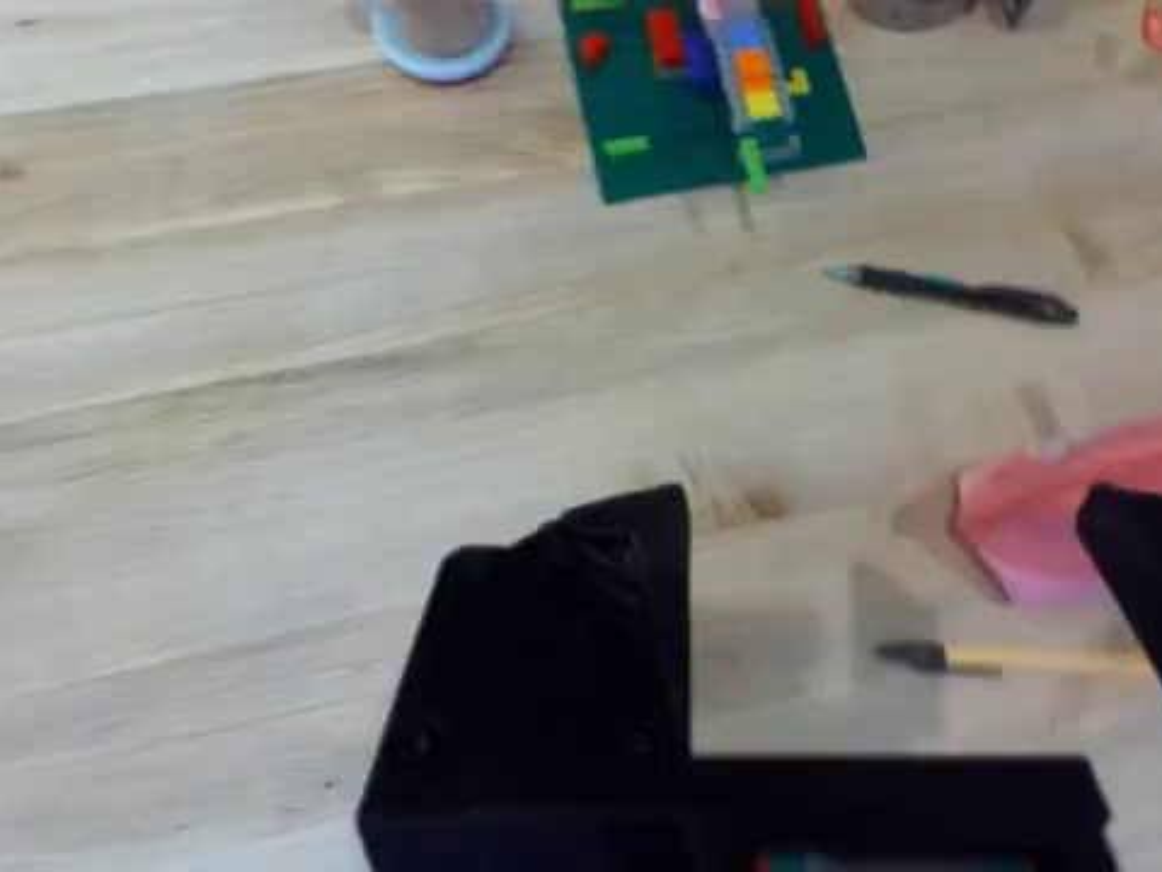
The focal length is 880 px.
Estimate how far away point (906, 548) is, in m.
0.469
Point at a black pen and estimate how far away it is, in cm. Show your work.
Location: (1027, 303)
Endpoints: (829, 267), (1077, 314)
Apparent size = sqrt((1077 - 829)^2 + (314 - 267)^2) = 252 px
True size: about 14.3 cm
Distance from the camera = focal length * true size / apparent size = 880 * 14.3 / 252 = 49.9 cm
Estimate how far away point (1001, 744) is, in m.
0.446
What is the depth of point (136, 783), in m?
0.416
